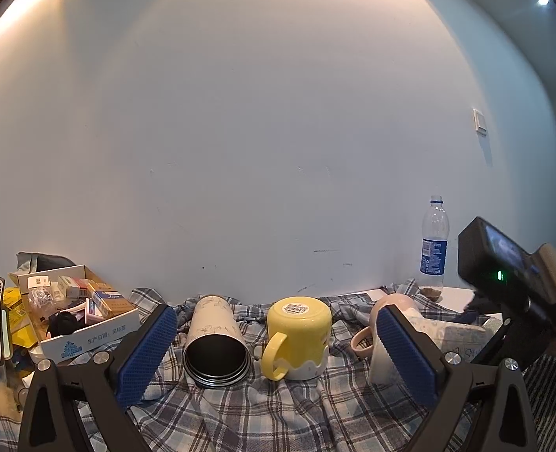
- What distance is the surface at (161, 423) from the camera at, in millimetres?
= 169
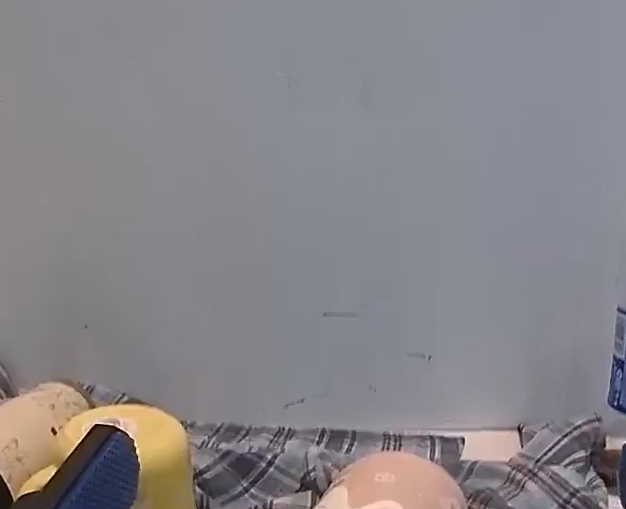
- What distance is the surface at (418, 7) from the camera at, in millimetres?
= 464
